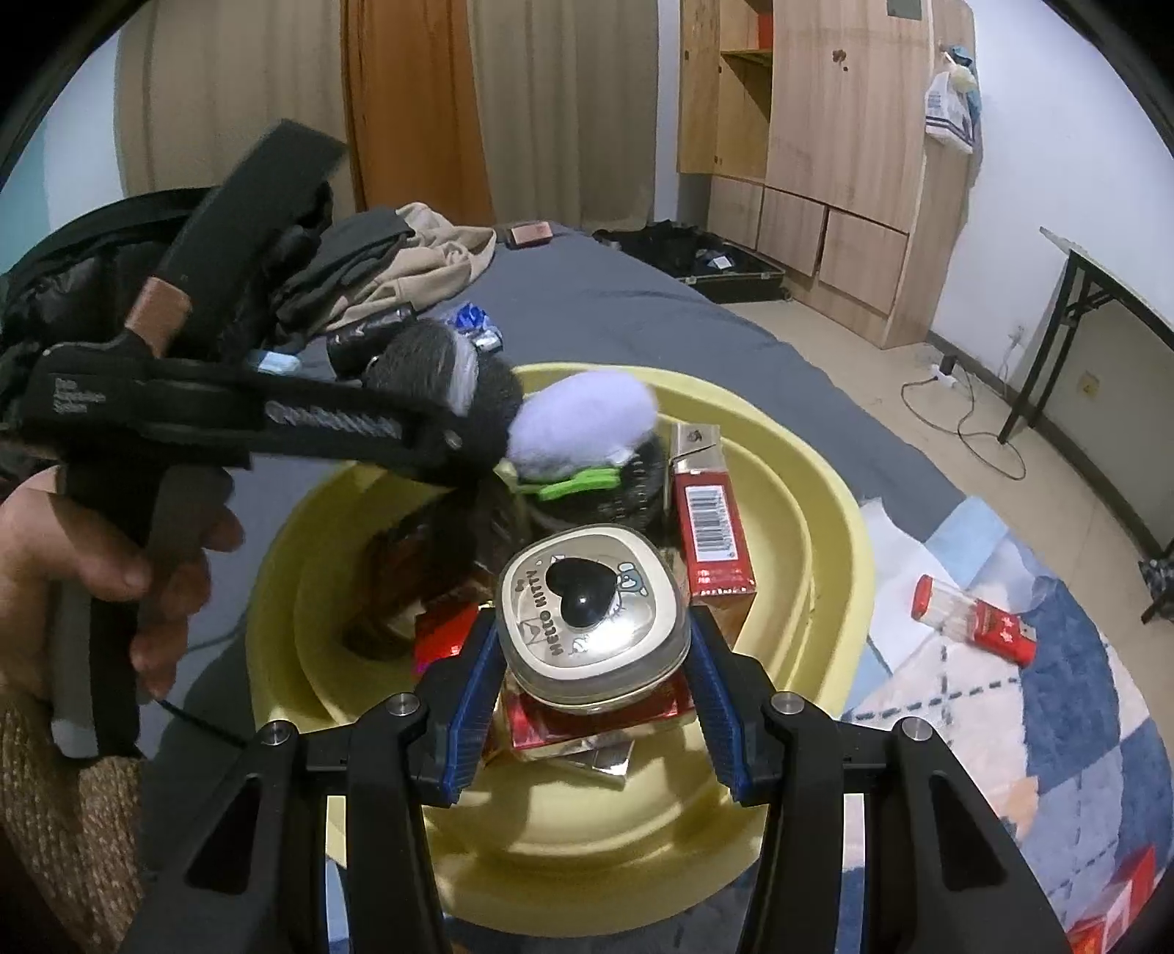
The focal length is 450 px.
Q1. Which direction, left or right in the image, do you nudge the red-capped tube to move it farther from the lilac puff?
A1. Right

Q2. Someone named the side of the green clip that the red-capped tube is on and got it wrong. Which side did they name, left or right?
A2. Left

